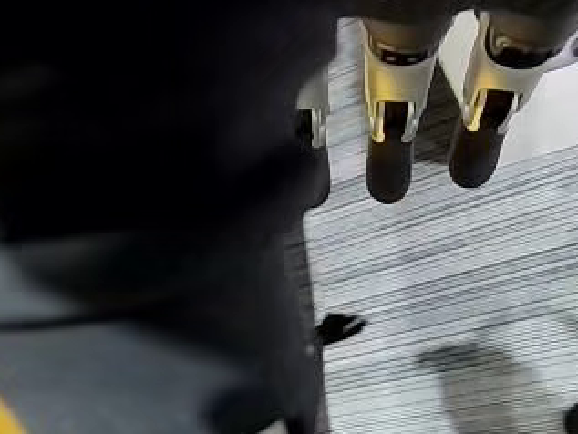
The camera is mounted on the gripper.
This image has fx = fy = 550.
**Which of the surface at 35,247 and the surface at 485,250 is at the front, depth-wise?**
the surface at 35,247

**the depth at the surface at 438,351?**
approx. 23.6 inches

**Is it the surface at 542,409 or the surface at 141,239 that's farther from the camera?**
the surface at 542,409

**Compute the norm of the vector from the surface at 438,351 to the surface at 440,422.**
approx. 3.1 inches

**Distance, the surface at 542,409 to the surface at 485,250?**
approx. 7.1 inches

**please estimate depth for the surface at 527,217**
approx. 22.9 inches

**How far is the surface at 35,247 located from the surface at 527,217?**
approx. 23.6 inches

